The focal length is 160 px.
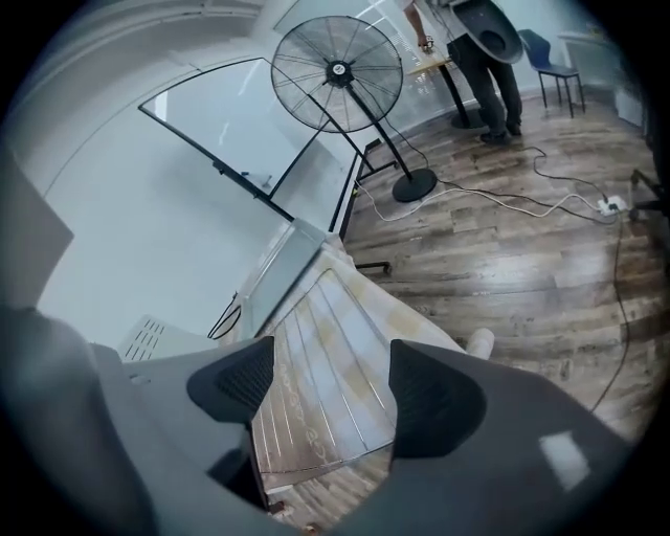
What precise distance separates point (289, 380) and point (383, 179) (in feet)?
6.105

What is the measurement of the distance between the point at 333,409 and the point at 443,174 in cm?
159.3

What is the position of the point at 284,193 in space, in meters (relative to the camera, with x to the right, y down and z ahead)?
(-0.373, -0.550, 1.134)

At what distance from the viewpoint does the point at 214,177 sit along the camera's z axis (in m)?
0.772

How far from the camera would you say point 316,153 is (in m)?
1.408

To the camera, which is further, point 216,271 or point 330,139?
point 330,139

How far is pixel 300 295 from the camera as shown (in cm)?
25.6

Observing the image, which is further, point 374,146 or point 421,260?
point 374,146

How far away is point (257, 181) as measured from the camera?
686 mm

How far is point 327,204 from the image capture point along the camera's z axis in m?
1.443

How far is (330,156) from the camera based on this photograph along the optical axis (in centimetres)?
154.2

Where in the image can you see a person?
[486, 92]

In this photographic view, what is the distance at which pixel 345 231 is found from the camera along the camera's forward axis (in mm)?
1575

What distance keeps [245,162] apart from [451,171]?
1483mm

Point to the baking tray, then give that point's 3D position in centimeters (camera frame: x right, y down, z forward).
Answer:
(284, 267), at (-11.2, 0.7, 35.8)

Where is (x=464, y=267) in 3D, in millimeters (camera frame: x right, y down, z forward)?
(712, 17, 713)

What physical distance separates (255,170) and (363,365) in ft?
2.927

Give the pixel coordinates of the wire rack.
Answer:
(319, 361)

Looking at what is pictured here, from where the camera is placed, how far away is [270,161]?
2.426 feet

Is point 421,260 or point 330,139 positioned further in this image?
point 330,139
